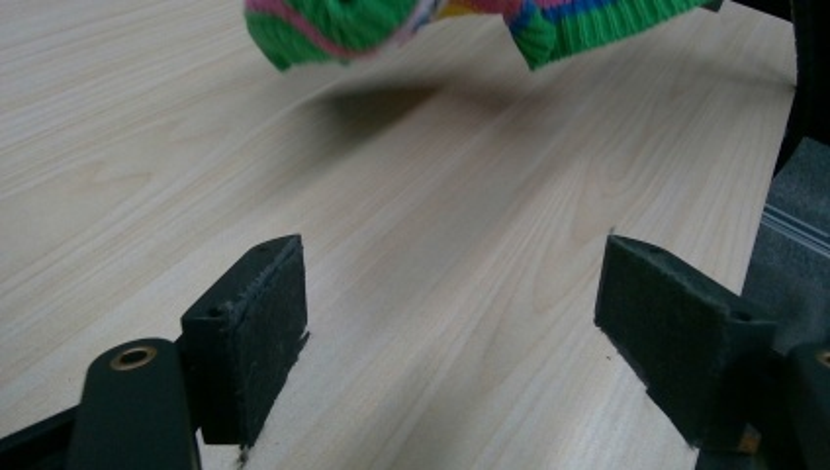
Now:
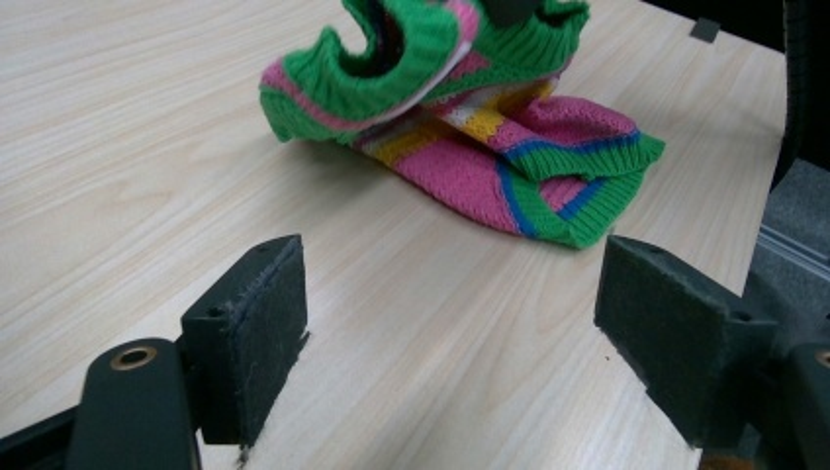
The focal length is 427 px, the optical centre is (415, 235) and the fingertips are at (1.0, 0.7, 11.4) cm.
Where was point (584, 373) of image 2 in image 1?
[582, 353]
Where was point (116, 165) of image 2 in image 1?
[91, 145]
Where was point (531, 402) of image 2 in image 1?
[527, 384]
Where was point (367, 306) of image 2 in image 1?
[356, 287]
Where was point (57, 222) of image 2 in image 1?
[29, 205]
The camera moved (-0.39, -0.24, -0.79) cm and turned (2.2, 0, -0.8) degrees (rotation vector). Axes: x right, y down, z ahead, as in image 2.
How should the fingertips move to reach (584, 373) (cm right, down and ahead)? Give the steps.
In image 1: (582, 353)
Lens distortion: small
Without the rotation = (582, 353) rotated by (-2.2, 0, 0.8) degrees = (582, 373)
Shift in x = 582 - 584 = -2 px, too small to triangulate
Depth ≈ 16.7 cm
Right of the camera = (x - centre x) × depth / focal length = (584 - 415) × 16.7 / 427 = 6.6 cm
Down from the camera = (y - centre y) × depth / focal length = (373 - 235) × 16.7 / 427 = 5.4 cm
From the fingertips = (right, down, depth) - fingertips = (6.6, 5.4, 16.7) - (1.0, 0.7, 11.4) = (5.6, 4.7, 5.3) cm
Is that point where the fingertips would close? no
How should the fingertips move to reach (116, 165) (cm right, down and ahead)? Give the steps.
In image 1: (91, 145)
Lens distortion: small
Without the rotation = (91, 145) rotated by (-2.2, 0, 0.8) degrees = (95, 158)
Shift in x = 95 - 116 = -21 px
Pixels from centre = 95 - 415 = -320 px
Depth = (focal length × move right - pixels from centre × move ahead) / shift = (427 × (-0.39) - (-320) × (-0.79)) / (-21) = (-166.53 - 252.8) / (-21) = -419.33 / (-21) = 20.0 cm
Right of the camera ≈ -14.2 cm
Down from the camera ≈ -3.3 cm
From the fingertips = (right, down, depth) - fingertips = (-14.2, -3.3, 20.0) - (1.0, 0.7, 11.4) = (-15.2, -4.0, 8.6) cm
Is that point where the fingertips would close? no
